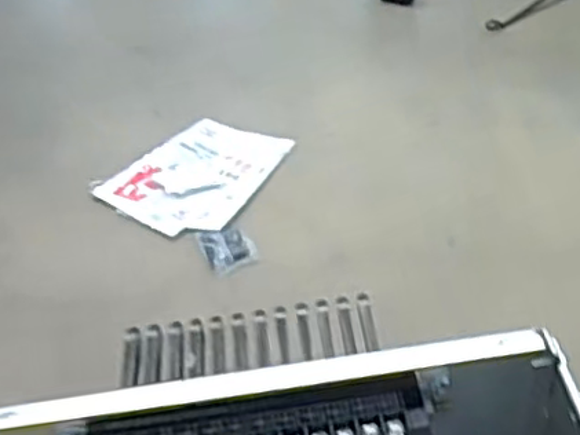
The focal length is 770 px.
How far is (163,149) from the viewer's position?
1.446 metres

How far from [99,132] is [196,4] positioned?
63.4 centimetres

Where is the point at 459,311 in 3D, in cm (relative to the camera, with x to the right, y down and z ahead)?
(22.1, 12.3, 100.3)

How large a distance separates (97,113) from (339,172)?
55.7 cm

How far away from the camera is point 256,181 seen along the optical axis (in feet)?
4.435

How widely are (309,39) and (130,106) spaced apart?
17.71 inches

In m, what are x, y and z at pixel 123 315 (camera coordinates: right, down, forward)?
(-0.248, 0.146, 1.175)

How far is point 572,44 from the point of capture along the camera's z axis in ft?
5.384

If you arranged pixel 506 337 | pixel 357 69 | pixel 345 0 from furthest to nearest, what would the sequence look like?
1. pixel 345 0
2. pixel 357 69
3. pixel 506 337

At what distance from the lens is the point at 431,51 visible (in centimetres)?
167.1

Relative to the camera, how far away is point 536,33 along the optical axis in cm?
168.6

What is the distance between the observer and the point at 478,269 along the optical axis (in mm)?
1077

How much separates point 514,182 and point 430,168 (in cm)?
14.5

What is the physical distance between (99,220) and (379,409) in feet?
3.686

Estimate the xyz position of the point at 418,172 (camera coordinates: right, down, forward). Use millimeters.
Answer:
(219, -76, 1307)

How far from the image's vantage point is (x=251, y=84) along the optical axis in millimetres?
1623

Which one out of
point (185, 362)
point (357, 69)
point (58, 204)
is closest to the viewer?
point (185, 362)

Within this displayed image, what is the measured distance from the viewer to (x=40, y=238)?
1.316m

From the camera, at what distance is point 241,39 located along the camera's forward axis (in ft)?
5.906

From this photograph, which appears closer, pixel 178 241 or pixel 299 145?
pixel 178 241

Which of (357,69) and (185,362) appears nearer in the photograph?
(185,362)

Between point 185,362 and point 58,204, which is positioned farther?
point 58,204

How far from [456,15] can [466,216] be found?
76.1 cm
